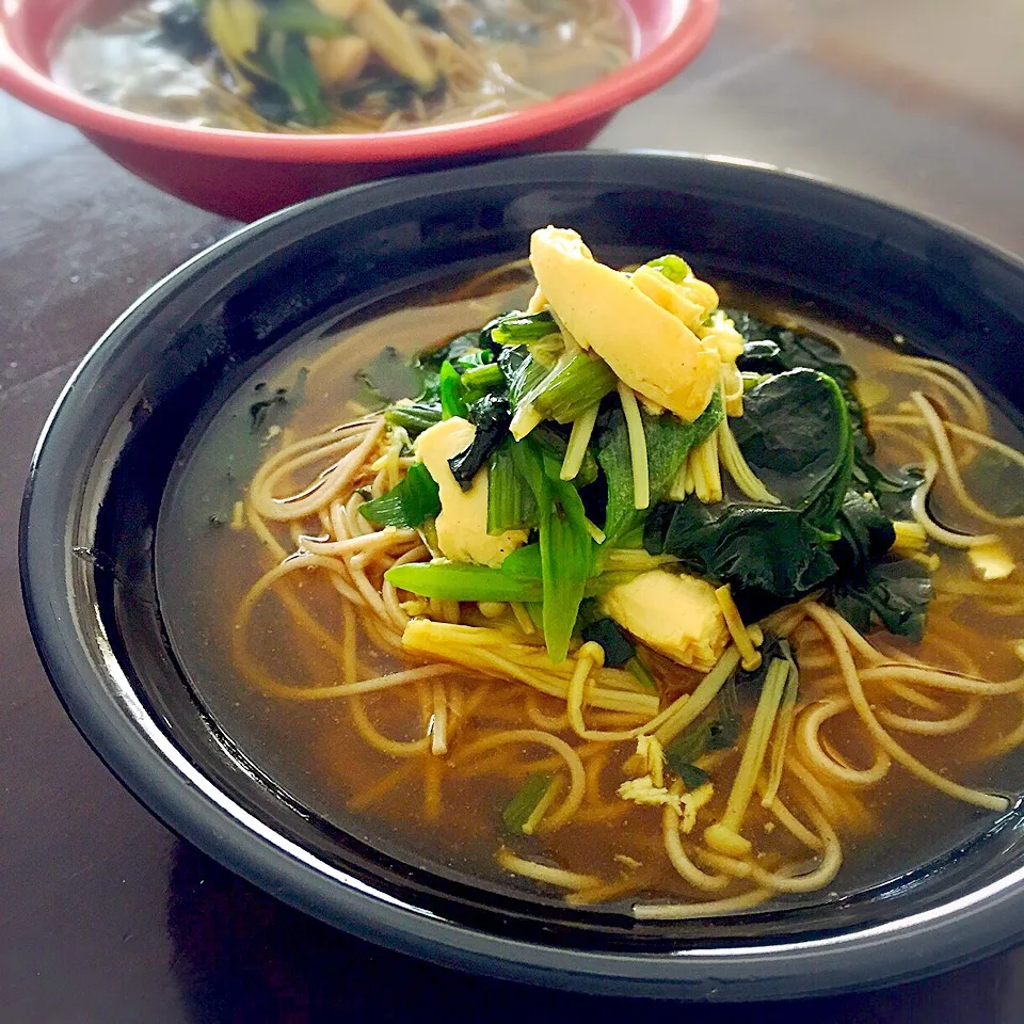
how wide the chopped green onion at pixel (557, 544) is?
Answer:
1.0 centimeters
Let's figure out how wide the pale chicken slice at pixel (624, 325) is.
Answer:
1.4 centimeters
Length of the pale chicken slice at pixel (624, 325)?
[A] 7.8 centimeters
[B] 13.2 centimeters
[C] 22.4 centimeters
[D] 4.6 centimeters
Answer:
D
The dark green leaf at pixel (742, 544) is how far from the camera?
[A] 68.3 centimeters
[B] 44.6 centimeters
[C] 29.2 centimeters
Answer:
C
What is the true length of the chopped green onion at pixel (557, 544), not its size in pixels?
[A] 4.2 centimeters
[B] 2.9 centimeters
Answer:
A
